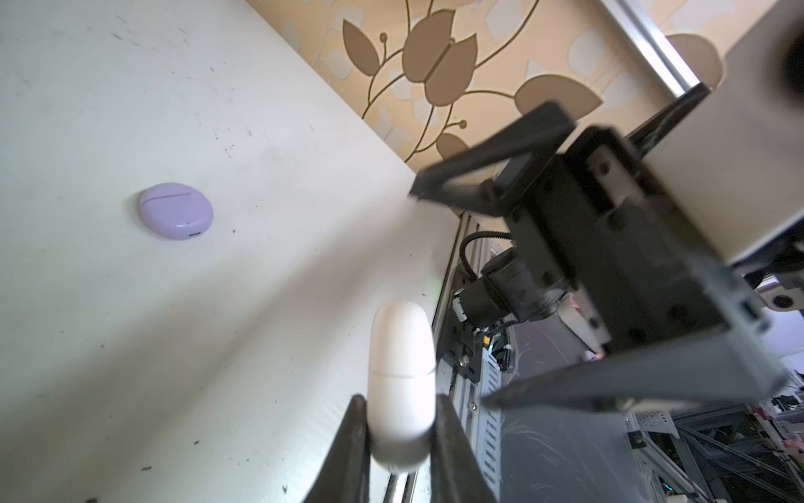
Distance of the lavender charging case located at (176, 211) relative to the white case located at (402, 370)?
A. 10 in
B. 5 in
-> A
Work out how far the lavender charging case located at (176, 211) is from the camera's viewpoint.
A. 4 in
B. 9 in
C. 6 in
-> B
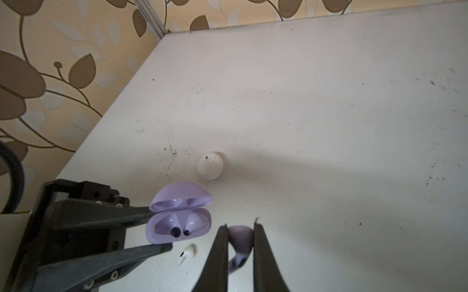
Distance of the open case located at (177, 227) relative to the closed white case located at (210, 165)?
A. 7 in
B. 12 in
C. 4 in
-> A
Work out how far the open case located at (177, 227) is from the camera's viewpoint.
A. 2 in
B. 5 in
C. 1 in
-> B
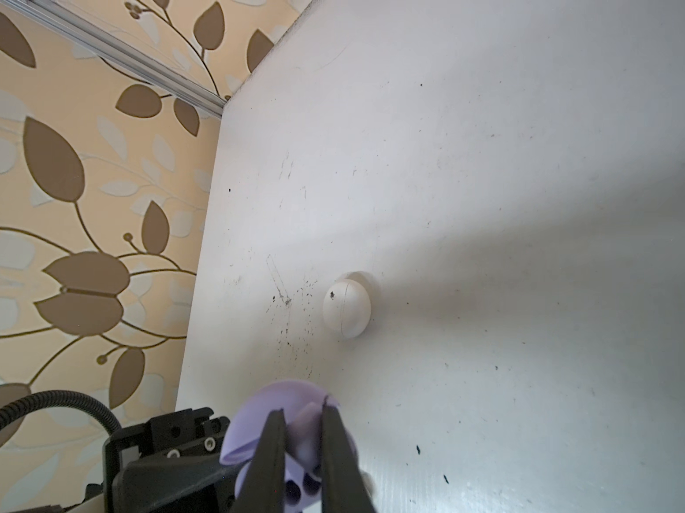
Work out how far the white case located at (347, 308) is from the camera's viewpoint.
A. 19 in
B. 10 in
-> B
